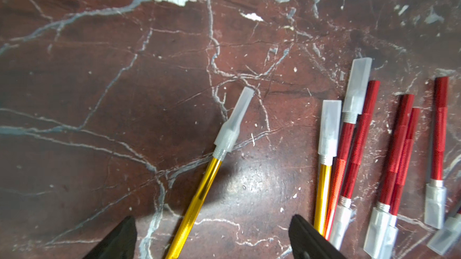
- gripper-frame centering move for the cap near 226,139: right by 0.4 in and up by 1.0 in
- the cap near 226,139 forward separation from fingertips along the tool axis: 1.6 in
